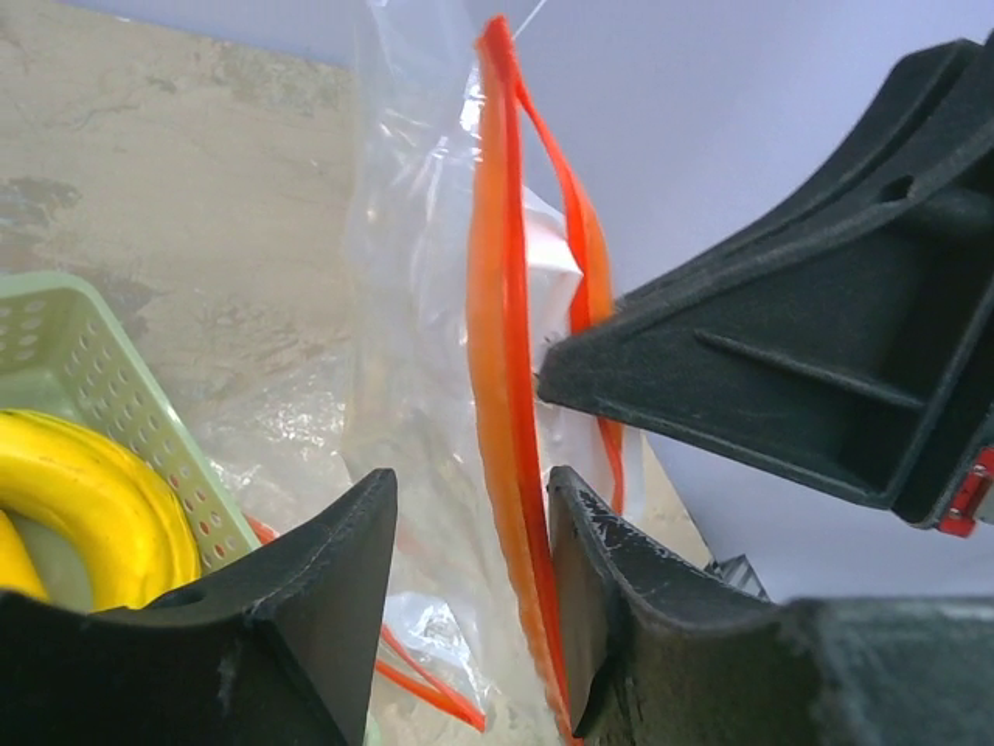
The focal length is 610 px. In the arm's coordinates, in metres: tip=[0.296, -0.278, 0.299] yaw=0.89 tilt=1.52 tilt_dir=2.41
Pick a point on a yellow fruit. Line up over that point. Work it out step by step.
Yellow fruit: pixel (19, 575)
Going straight down, the gripper lands at: (156, 680)
Gap right in the image ≈ -0.078 m
Gap up in the image ≈ 0.025 m
Image right, in the arm's axes = (cos(yaw), sin(yaw)) = (cos(0.89), sin(0.89)) = (0.629, 0.777)
Image up, in the arm's axes = (-sin(yaw), cos(yaw)) = (-0.777, 0.629)
Move = gap right × image right + gap up × image up = -0.078 × (0.629, 0.777) + 0.025 × (-0.777, 0.629) = (-0.068, -0.045) m
Goal = tip + move = (0.296, -0.278) + (-0.068, -0.045) = (0.228, -0.323) m
Length of the move = √((-0.068)² + (-0.045)²) = 0.082 m
Lined up before moving (within 0.02 m)? 0.082 ≥ 0.02, so no
